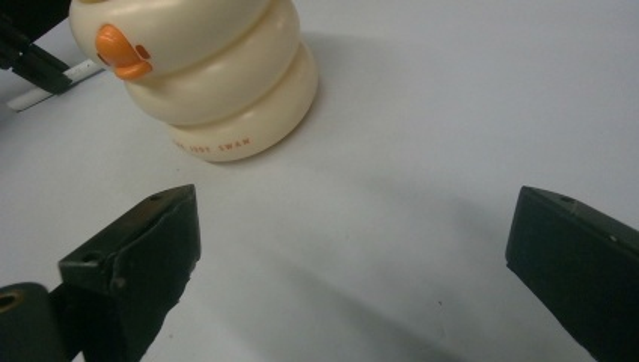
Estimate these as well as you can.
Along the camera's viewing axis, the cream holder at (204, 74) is 14.7 cm out.
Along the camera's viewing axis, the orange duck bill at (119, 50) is 12.8 cm out.
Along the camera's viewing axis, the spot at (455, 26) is 21.0 cm out.
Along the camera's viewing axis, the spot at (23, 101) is 33.9 cm out.
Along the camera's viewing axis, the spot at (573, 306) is 7.1 cm out.
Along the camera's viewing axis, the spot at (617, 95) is 14.9 cm out.
